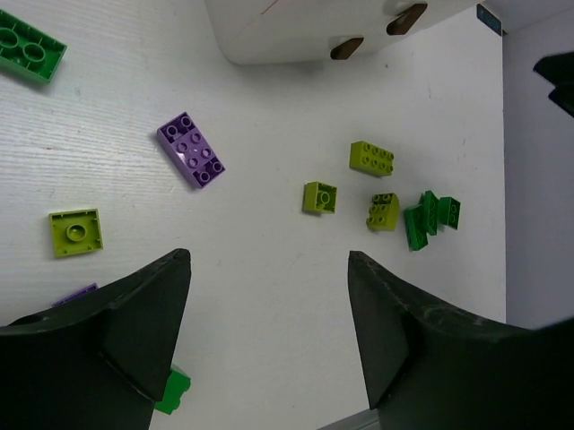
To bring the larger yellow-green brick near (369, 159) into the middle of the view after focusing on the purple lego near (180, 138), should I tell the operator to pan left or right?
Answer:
right
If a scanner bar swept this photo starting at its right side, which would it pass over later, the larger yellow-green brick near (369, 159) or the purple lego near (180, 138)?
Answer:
the purple lego
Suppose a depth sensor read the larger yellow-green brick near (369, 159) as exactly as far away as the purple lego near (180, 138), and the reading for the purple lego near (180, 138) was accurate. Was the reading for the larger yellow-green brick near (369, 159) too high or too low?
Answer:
too low
